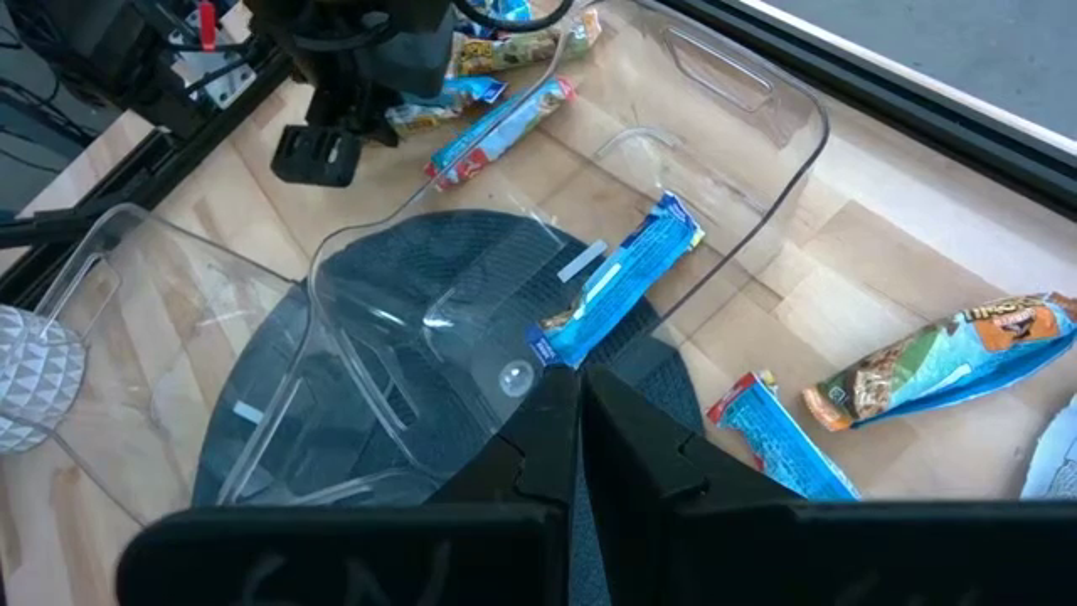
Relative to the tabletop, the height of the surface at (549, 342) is 28 mm.
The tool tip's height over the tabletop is 226 mm.
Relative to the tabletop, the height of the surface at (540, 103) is 16 mm.
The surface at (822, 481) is 18 mm above the tabletop.
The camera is 332 mm above the tabletop.
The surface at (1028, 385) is 0 mm above the tabletop.
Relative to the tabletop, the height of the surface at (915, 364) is 23 mm.
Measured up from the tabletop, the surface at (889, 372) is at 23 mm.
